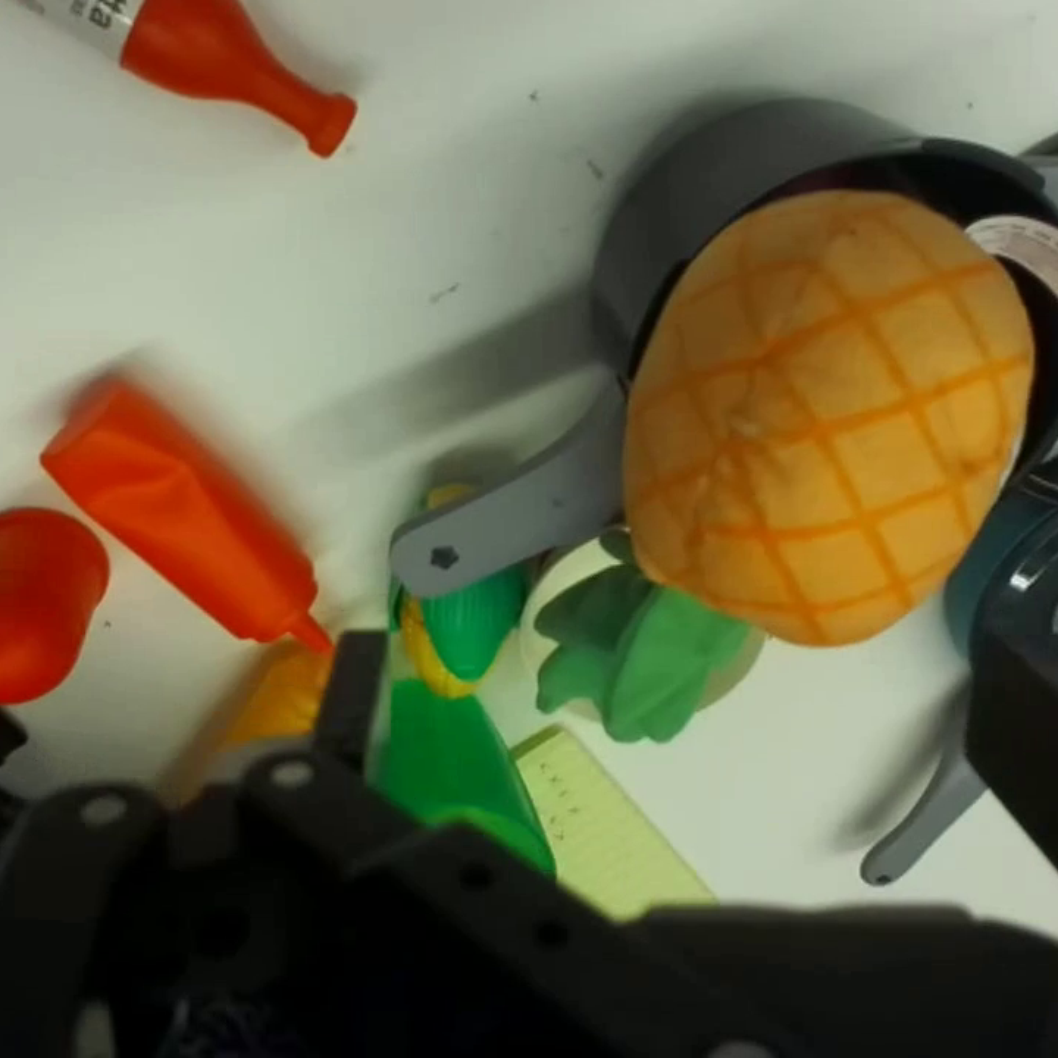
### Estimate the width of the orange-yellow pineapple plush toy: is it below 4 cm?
No.

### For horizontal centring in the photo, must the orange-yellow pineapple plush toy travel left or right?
left

